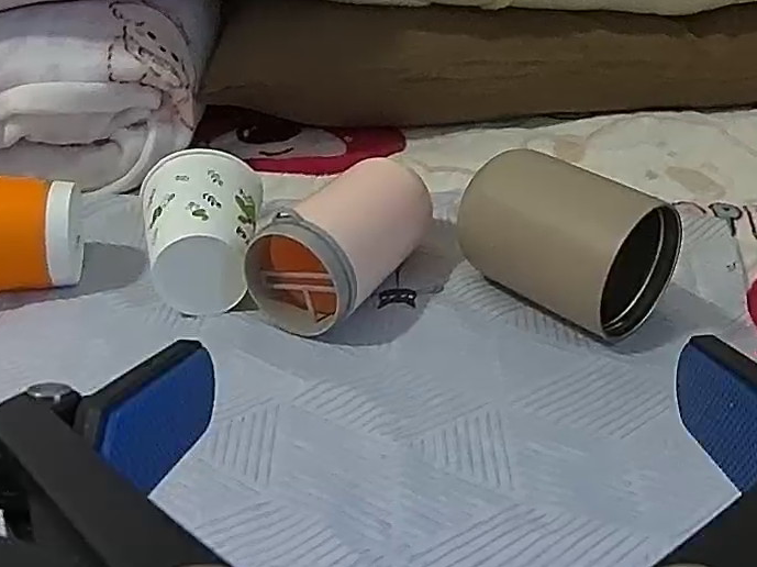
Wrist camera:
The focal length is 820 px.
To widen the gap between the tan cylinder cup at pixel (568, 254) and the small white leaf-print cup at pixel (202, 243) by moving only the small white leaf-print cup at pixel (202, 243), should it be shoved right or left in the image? left
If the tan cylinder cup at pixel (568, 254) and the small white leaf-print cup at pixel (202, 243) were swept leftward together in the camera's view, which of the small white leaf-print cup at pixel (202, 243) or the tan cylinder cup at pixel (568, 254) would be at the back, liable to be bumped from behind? the tan cylinder cup
